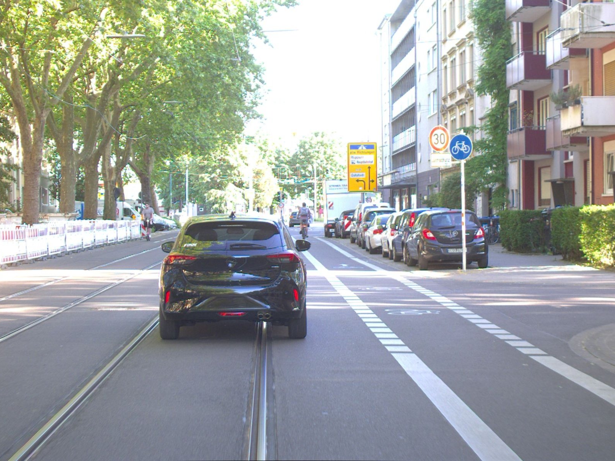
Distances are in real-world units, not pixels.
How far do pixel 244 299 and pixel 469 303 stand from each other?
23.5 ft

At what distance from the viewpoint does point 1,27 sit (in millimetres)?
46420

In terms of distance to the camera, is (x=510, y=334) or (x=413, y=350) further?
(x=510, y=334)

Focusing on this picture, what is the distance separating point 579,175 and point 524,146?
12.7ft

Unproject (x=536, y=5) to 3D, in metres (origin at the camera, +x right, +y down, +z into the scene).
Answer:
(8.67, -8.48, 50.14)

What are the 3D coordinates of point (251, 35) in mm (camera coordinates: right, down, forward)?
(-2925, -10205, 69384)

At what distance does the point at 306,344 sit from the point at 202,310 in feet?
4.14

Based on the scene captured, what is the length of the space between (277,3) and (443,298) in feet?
180

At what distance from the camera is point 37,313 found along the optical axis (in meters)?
19.1

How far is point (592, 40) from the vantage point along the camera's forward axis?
130 ft

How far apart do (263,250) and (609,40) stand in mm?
27471

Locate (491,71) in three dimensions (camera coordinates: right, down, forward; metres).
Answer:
(8.00, -6.88, 57.48)

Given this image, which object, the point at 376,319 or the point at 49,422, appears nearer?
the point at 49,422

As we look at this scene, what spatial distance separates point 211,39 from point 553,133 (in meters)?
24.5

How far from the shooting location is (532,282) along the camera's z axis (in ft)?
83.5

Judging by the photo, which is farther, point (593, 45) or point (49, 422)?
point (593, 45)

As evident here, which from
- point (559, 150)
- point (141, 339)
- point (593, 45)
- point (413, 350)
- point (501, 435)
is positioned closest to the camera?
point (501, 435)

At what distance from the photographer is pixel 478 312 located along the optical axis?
62.5 ft

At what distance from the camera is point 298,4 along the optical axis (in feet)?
241

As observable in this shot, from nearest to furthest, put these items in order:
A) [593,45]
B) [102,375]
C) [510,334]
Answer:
[102,375]
[510,334]
[593,45]

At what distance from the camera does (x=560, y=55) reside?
1796 inches

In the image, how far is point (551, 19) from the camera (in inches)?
2064

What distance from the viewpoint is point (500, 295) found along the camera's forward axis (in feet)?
73.0
